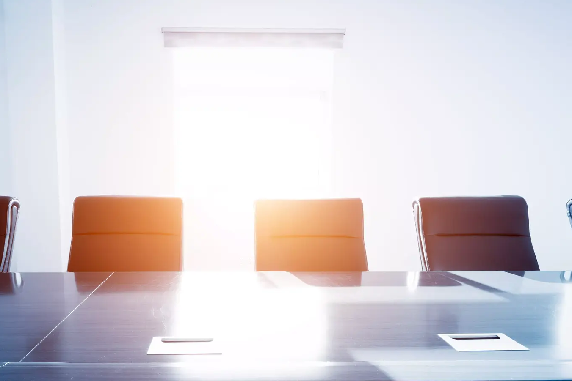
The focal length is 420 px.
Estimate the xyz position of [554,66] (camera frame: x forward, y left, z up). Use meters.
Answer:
(3.93, -2.25, 1.05)

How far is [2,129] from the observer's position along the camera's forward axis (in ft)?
10.7

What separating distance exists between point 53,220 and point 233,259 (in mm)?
1520

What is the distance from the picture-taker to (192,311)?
3.64 ft

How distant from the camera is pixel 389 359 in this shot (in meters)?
0.85

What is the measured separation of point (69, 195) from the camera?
3324 millimetres

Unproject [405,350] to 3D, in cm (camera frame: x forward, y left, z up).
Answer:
(90, -24, -33)

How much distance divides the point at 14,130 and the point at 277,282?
2745 millimetres

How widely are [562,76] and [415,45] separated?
1.30m

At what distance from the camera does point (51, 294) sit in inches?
47.9

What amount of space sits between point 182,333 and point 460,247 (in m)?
1.45

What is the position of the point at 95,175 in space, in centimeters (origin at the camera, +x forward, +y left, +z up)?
(337, 161, 13)

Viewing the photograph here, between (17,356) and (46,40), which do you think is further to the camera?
(46,40)

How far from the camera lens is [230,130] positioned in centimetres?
375

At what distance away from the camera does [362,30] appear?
3.66 m

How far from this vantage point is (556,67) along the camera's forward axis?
12.9 ft

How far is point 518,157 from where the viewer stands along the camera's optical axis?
3.93 m

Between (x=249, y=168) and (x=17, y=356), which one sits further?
(x=249, y=168)

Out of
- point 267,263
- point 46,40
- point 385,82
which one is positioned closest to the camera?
point 267,263

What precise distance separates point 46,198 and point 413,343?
3.10m

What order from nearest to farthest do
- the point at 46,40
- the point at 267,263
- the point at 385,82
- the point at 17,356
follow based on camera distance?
the point at 17,356 < the point at 267,263 < the point at 46,40 < the point at 385,82

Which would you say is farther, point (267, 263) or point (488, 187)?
point (488, 187)

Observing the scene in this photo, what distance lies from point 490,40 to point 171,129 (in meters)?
2.79
